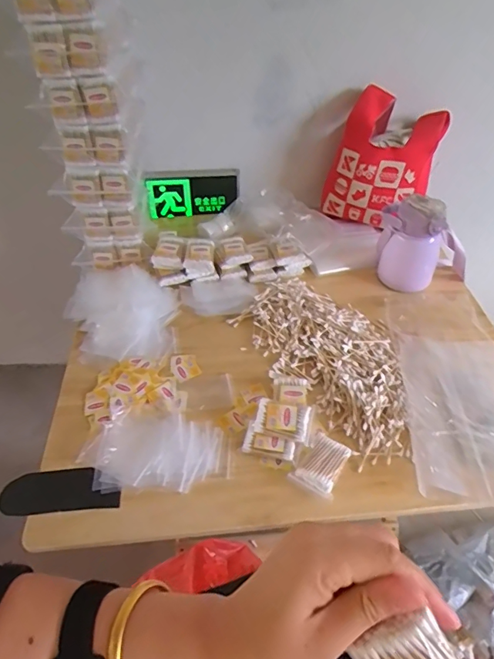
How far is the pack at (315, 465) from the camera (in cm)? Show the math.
Edge pixels: (336, 441), (307, 490)
Physical size ≈ 7.9 cm
Size in the image = √((336 − 307)² + (490 − 441)²) = 57 px
Focal length ≈ 460 px
Distance = focal length × physical size / size in the image = 460 × 7.9 / 57 = 63.8 cm
